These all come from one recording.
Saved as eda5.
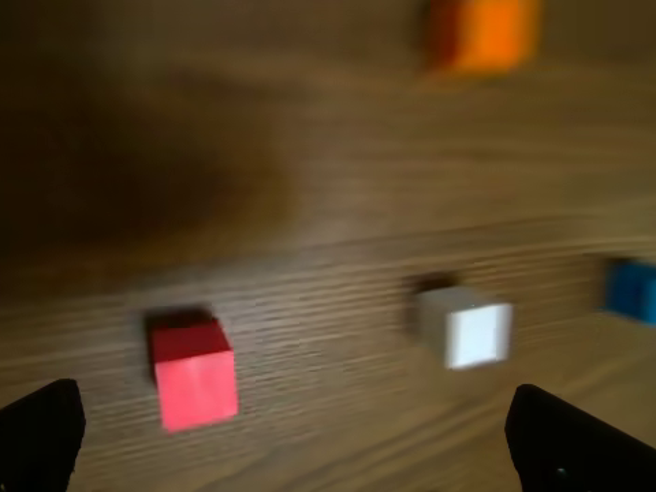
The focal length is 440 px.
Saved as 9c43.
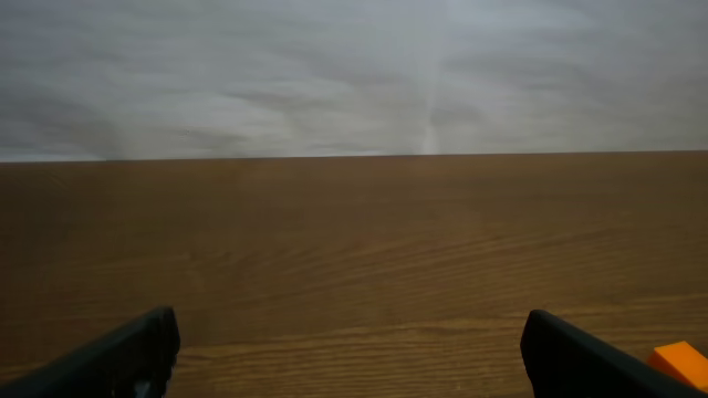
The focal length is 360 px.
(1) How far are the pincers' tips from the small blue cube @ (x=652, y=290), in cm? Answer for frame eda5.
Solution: 22.1 cm
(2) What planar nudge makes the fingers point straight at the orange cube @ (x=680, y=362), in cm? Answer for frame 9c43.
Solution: right 19.8 cm / down 11.1 cm
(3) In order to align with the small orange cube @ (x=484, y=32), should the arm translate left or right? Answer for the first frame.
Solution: right
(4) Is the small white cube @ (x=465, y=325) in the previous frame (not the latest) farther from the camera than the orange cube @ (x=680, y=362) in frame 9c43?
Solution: no
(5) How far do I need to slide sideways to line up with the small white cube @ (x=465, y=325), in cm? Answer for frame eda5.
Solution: right 6.5 cm
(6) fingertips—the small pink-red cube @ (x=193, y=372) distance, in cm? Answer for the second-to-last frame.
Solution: 5.6 cm
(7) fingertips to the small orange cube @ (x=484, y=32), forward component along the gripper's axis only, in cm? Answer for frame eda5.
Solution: 10.5 cm
